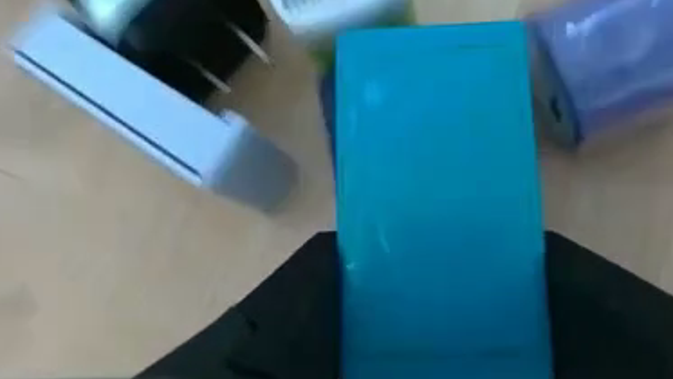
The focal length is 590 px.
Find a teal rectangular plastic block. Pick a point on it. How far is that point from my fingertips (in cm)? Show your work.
Where the fingertips would meet: pixel (434, 253), depth ≈ 11.0 cm
Teal rectangular plastic block: pixel (442, 203), depth ≈ 10.1 cm
Ahead = object depth − fingertip depth = 10.1 − 11.0 = -0.9 cm
Right of the fingertips ≈ 0.1 cm
Down from the fingertips ≈ -1.0 cm
Total distance = √(ahead² + right² + down²) = √((-0.9)² + 0.1² + (-1.0)²) = 1.3 cm
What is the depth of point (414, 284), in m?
0.097
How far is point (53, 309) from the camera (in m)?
0.148
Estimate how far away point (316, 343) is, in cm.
7.9
